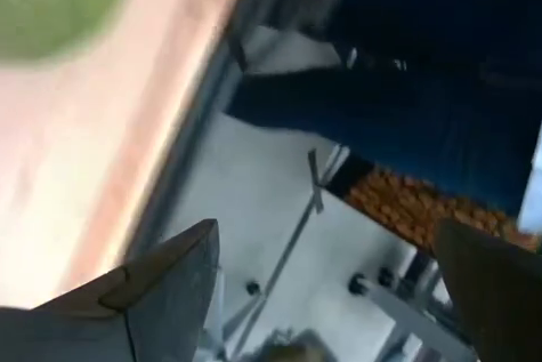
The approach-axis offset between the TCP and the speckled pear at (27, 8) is 42 millimeters.
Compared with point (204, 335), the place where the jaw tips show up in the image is higher.
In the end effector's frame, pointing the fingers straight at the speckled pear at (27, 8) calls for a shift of 102 millimeters to the left and 65 millimeters up.
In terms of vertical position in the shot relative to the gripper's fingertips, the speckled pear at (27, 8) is further up.
